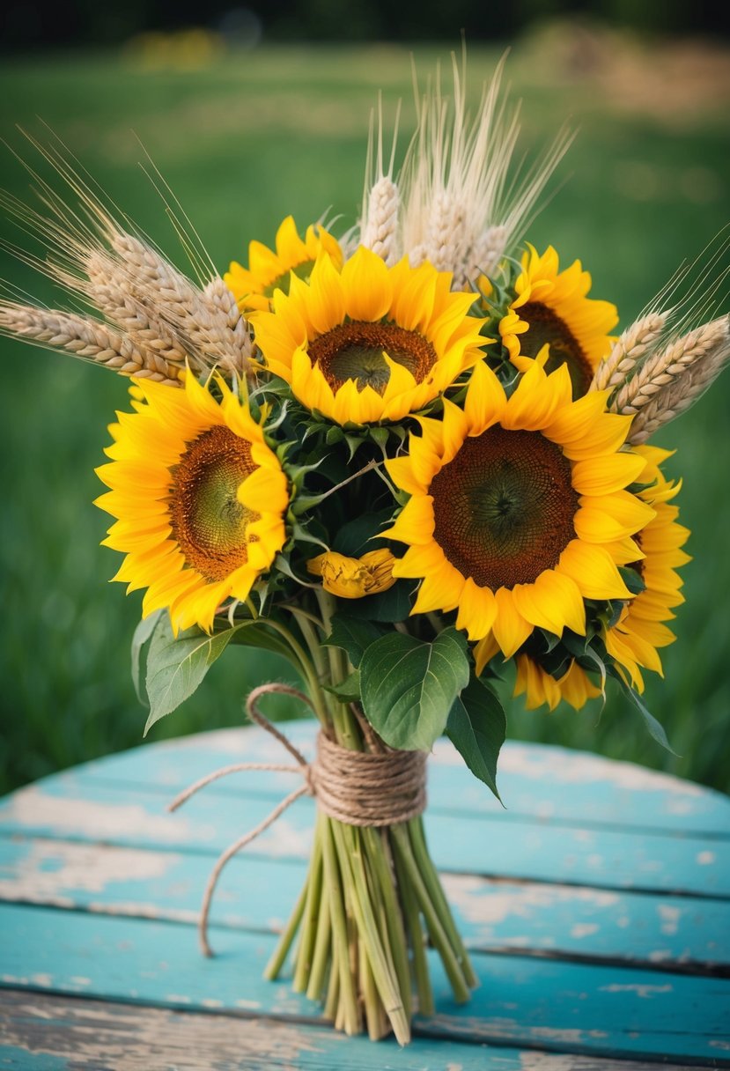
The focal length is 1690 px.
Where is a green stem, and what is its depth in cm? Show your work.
Position in the image: (371, 931)
Endpoints: (336, 822), (405, 1045)
Size in pixels = √((405 - 336)² + (1045 - 822)²) = 233 px
Physical size ≈ 13.2 cm
Depth = focal length · physical size / size in pixels = 1690 · 13.2 / 233 = 95.7 cm
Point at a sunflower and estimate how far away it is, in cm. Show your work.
Position in the image: (518, 506)
Endpoints: (477, 663), (563, 365)
Size in pixels = √((563 - 477)² + (663 - 365)²) = 310 px
Physical size ≈ 15.7 cm
Depth = focal length · physical size / size in pixels = 1690 · 15.7 / 310 = 85.6 cm
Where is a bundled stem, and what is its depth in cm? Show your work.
Position in the image: (368, 908)
Endpoints: (327, 596), (381, 1037)
Size in pixels = √((381 - 327)² + (1037 - 596)²) = 444 px
Physical size ≈ 25.7 cm
Depth = focal length · physical size / size in pixels = 1690 · 25.7 / 444 = 97.8 cm
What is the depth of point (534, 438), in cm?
86.3
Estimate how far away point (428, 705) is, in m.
0.847
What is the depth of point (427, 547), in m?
0.840
